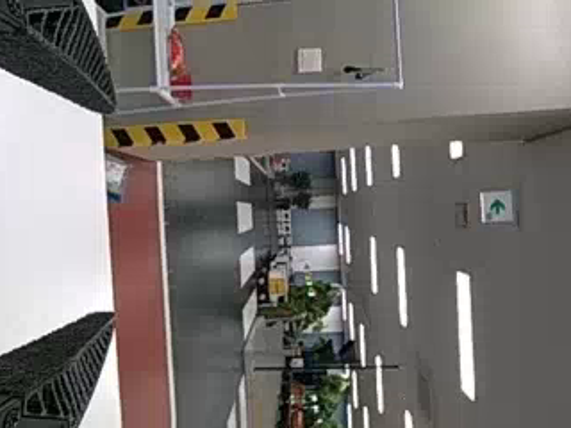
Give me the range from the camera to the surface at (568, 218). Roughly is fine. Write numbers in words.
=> Two hundred forty-three centimetres.
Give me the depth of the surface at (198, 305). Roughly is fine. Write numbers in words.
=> Four hundred seventeen centimetres.
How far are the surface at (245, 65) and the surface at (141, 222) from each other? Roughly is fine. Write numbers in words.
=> One hundred forty-four centimetres.
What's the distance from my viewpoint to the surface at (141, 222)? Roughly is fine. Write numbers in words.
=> Two hundred eighty-four centimetres.
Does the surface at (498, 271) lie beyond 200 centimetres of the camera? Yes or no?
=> Yes.
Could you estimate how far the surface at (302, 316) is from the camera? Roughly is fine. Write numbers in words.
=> Nine hundred sixteen centimetres.
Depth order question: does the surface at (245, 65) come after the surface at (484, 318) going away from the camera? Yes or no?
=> No.
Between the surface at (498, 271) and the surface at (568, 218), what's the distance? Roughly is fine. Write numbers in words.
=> One hundred centimetres.
